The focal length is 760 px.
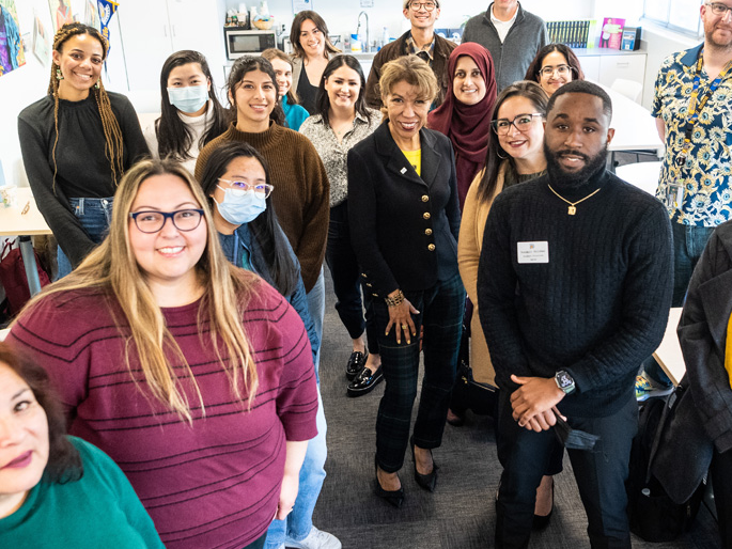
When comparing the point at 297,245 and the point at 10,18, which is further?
the point at 10,18

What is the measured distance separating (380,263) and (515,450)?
0.79 m

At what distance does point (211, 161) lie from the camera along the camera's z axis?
2.08 m

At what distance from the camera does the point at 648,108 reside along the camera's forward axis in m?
6.90

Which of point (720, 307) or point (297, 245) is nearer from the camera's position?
point (720, 307)

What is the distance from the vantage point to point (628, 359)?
1.90 metres

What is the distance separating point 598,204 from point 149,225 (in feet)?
3.52

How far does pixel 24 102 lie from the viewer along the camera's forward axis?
4.83 m

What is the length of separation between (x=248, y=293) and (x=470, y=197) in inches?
43.5

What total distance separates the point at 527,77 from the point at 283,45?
451 cm

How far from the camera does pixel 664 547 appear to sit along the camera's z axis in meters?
2.54

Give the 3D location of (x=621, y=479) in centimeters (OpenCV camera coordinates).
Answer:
(70, 56, 205)

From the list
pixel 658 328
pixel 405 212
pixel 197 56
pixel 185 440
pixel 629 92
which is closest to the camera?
pixel 185 440

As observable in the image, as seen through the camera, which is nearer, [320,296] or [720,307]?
[720,307]

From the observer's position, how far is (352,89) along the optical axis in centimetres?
324

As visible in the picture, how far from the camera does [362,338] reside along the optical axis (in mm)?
3905

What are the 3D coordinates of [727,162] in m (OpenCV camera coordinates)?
(1.41, -0.44, 2.94)

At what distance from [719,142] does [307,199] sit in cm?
163

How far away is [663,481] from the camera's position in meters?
2.14

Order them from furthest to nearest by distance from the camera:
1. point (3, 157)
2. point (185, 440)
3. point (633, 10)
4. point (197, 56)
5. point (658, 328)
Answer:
point (633, 10) → point (3, 157) → point (197, 56) → point (658, 328) → point (185, 440)

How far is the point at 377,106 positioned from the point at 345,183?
0.58m

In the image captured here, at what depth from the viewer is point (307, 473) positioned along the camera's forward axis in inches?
90.5

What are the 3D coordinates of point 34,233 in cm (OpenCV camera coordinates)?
(-157, -19, 366)
